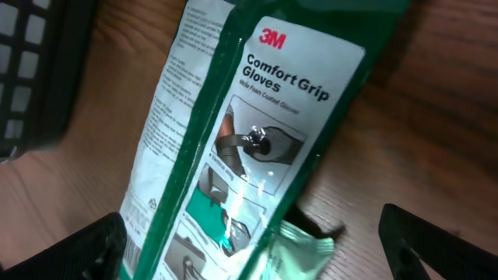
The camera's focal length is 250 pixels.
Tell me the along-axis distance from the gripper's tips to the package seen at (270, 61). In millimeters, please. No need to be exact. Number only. 69
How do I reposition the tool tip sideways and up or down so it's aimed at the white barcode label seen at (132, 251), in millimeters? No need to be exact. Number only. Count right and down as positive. (-97, 104)
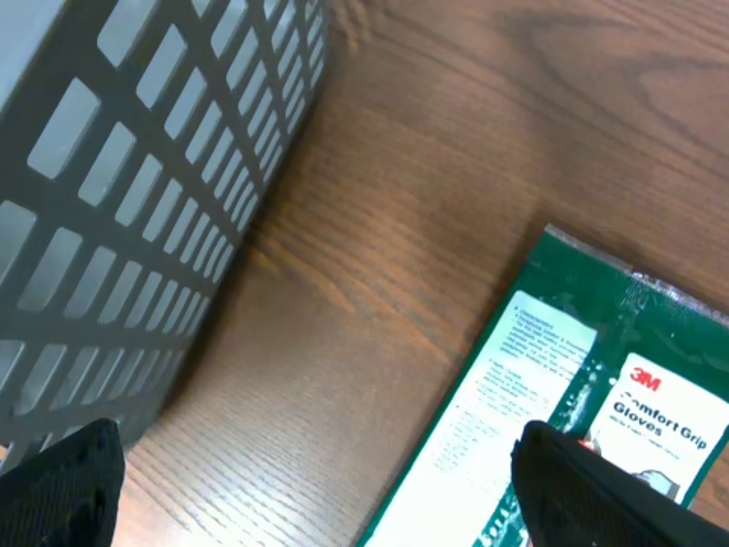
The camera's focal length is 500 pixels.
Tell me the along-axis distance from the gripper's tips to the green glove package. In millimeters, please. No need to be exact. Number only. 160
